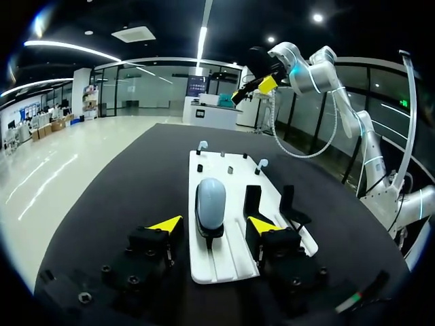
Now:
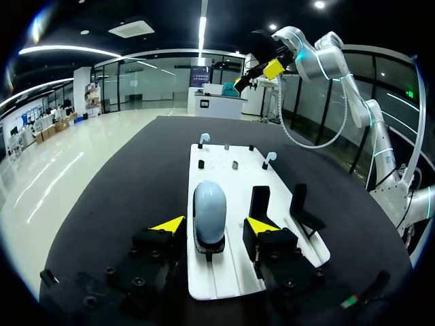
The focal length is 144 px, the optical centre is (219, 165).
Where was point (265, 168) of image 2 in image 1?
[257, 173]
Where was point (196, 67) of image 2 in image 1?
[194, 77]
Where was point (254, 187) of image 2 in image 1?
[247, 186]
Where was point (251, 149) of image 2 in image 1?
[245, 157]
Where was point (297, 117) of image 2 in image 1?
[290, 129]
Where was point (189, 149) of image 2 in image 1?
[188, 155]
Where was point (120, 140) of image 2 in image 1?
[116, 145]
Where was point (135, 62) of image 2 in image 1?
[134, 67]
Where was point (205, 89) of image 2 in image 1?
[201, 99]
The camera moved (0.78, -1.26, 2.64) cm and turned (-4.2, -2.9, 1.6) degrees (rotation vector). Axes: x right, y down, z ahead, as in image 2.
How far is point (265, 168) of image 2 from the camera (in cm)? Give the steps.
In image 1: (257, 173)
Lens distortion: small
With the camera's turn undone = (257, 173) rotated by (4.2, 2.9, -1.6) degrees = (265, 161)
Disparity in y = 161 - 168 = -7 px, too small to triangulate
Estimated depth ≈ 27.0 cm
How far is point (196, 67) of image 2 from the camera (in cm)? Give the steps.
In image 1: (194, 77)
Lens distortion: too large to triangulate
Estimated depth ≈ 343.6 cm
